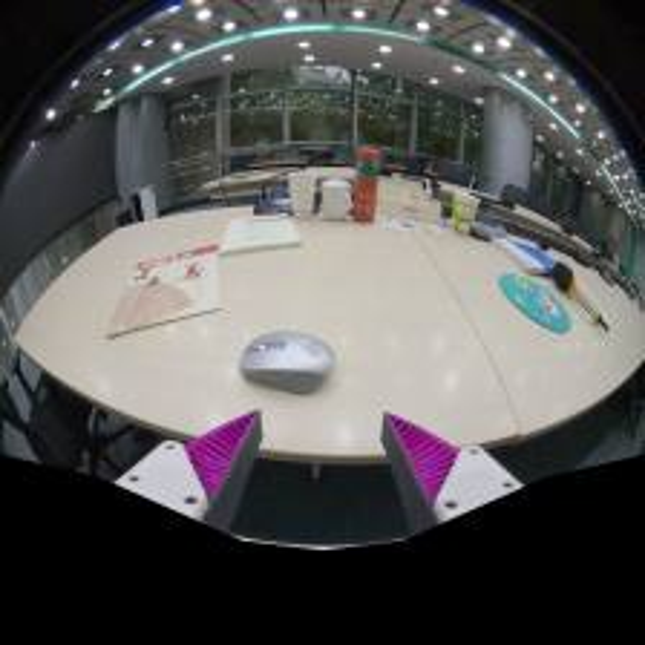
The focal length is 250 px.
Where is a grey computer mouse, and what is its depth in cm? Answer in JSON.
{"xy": [286, 358], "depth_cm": 24.0}
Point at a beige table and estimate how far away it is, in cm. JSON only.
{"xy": [375, 303], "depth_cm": 36.9}
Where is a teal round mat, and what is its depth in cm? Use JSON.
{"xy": [537, 300], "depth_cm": 40.2}
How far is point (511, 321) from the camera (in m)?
0.347
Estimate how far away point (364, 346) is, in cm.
30.0
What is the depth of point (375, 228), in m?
0.652
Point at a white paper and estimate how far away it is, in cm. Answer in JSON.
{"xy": [260, 234], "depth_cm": 56.9}
